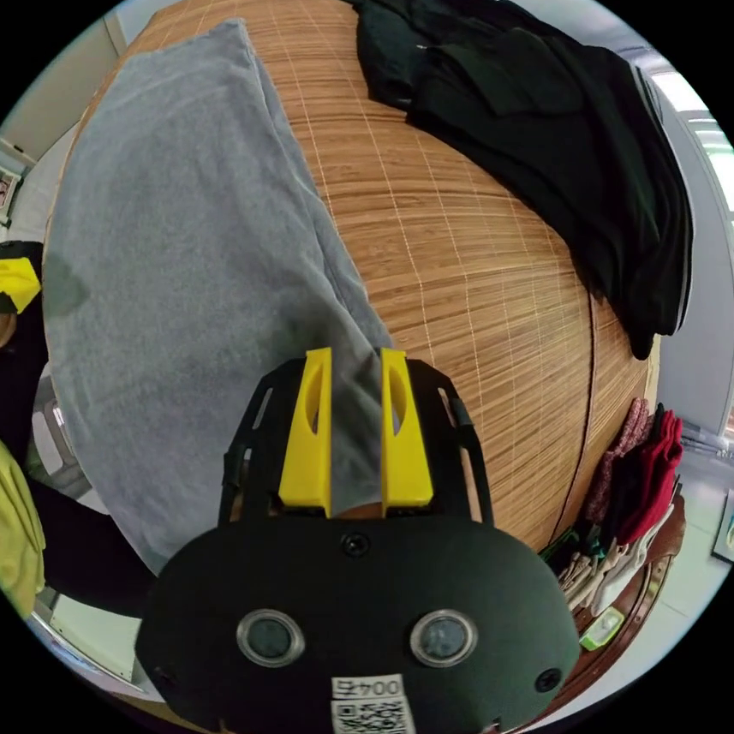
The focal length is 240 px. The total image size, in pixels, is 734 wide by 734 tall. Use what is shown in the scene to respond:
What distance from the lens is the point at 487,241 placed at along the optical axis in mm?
210

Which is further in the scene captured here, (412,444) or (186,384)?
(186,384)

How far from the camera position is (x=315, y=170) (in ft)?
0.507

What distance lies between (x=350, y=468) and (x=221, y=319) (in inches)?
6.04

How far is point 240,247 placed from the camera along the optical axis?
0.474ft

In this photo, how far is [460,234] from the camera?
0.656ft

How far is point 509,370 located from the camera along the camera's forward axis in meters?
0.240

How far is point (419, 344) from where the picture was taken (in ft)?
0.667

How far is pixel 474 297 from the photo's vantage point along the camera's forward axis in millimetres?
214

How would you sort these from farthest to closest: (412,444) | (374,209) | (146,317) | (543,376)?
(543,376), (374,209), (146,317), (412,444)

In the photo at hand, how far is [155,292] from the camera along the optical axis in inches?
5.12

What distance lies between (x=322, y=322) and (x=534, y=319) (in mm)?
247

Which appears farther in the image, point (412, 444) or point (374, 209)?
point (374, 209)

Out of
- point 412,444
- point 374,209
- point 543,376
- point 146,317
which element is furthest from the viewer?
point 543,376

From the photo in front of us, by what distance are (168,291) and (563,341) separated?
1.451ft

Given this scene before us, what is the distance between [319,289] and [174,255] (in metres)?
0.118

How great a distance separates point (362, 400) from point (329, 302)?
0.074 metres

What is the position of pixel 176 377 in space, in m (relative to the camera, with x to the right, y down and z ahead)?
(-0.144, 0.008, 0.145)

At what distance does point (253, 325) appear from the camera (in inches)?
6.17

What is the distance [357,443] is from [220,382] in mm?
115

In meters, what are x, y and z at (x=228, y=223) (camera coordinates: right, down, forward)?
(-0.102, -0.106, 0.139)

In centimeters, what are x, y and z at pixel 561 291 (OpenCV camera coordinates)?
(26.8, -10.2, 25.4)

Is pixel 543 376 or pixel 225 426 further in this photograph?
pixel 543 376
